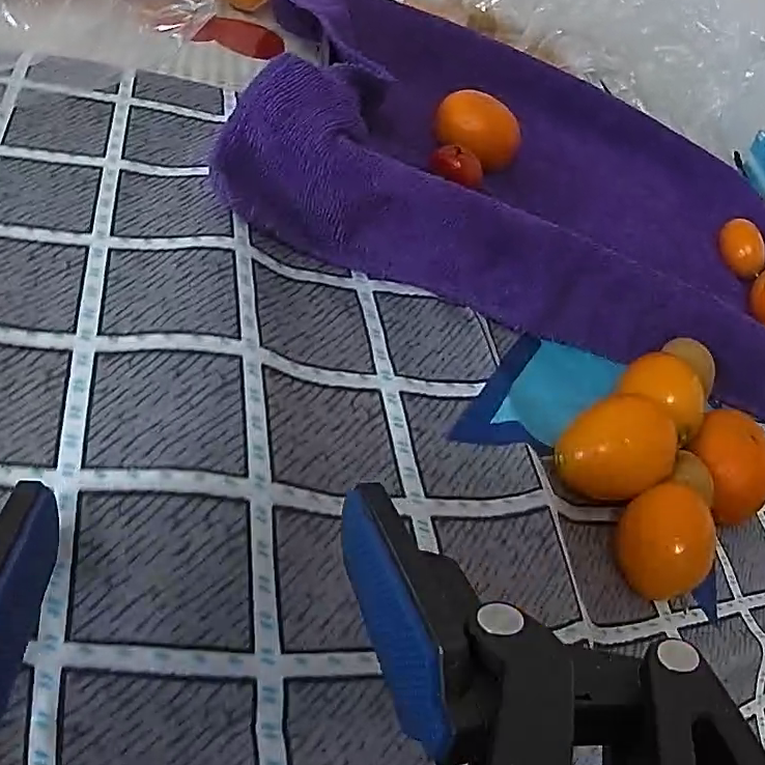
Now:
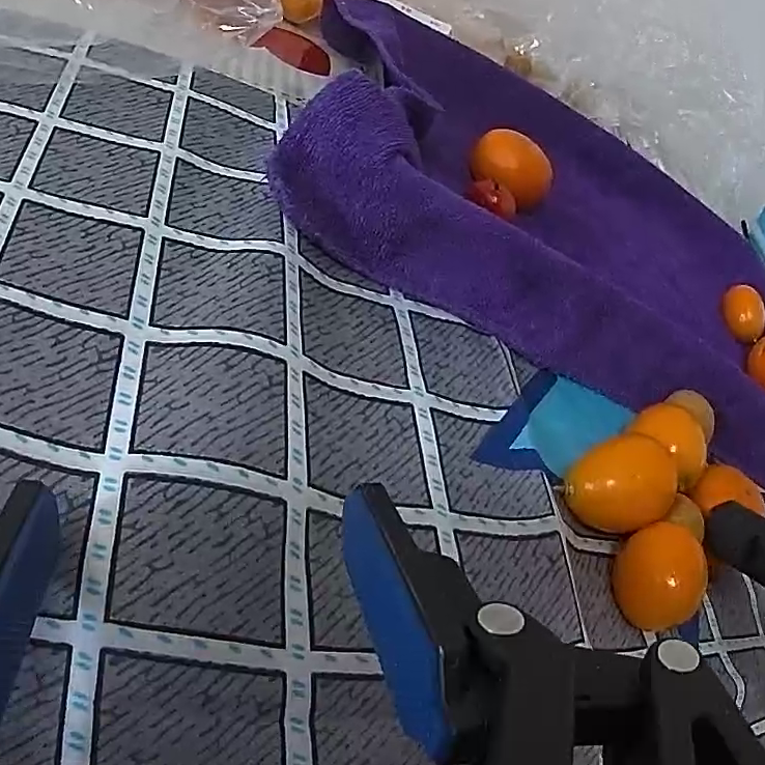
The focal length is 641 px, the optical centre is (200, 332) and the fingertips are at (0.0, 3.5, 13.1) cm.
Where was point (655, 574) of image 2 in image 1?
[660, 540]
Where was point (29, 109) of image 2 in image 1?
out of view
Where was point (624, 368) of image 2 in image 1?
[610, 324]
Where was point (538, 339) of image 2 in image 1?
[514, 305]
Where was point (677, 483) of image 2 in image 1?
[677, 438]
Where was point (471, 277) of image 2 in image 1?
[434, 250]
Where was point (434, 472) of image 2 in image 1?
[406, 458]
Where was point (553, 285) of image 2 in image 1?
[523, 248]
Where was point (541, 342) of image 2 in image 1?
[517, 307]
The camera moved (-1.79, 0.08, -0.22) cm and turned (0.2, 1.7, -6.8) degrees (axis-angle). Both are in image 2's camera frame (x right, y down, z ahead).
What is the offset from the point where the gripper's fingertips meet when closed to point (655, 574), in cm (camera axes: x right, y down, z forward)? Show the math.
Same point in image 1: (660, 540)
Lens distortion: too large to triangulate
Estimated depth ~ 13.4 cm
Right of the camera ~ 12.5 cm
Down from the camera ~ 6.7 cm
Offset = (right, down, depth) - fingertips = (12.5, 6.7, 13.4) - (0.0, 3.5, 13.1) = (12.5, 3.2, 0.3) cm
Would closing now pinch that exact spot? no
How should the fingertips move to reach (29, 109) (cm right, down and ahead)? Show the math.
Same point in image 1: out of view, so can't triangulate
Estimated depth ~ 20.3 cm
Right of the camera ~ -5.8 cm
Down from the camera ~ -7.6 cm
Offset = (right, down, depth) - fingertips = (-5.8, -7.6, 20.3) - (0.0, 3.5, 13.1) = (-5.8, -11.1, 7.2) cm
Would closing now pinch that exact spot? no
